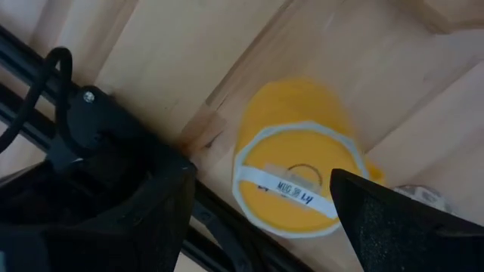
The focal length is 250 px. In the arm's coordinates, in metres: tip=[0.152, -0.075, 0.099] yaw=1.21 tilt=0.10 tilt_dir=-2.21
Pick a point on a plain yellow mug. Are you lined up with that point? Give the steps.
Plain yellow mug: at (291, 177)
Where the gripper would land: (267, 163)
Offset right in the picture: about 0.013 m
Offset up in the picture: about -0.008 m
Picture right, in the arm's axes = (cos(yaw), sin(yaw)) = (cos(1.21), sin(1.21)) = (0.353, 0.936)
Picture up, in the arm's axes = (-sin(yaw), cos(yaw)) = (-0.936, 0.353)
Move = offset right * picture right + offset up * picture up = 0.013 * (0.353, 0.936) + (-0.008) * (-0.936, 0.353) = (0.012, 0.009) m
New position = tip + move = (0.152, -0.075) + (0.012, 0.009) = (0.164, -0.066) m
Length of the move = sqrt(0.012^2 + 0.009^2) = 0.015 m
Lined up (within 0.02 m)? 0.015 < 0.02, so yes
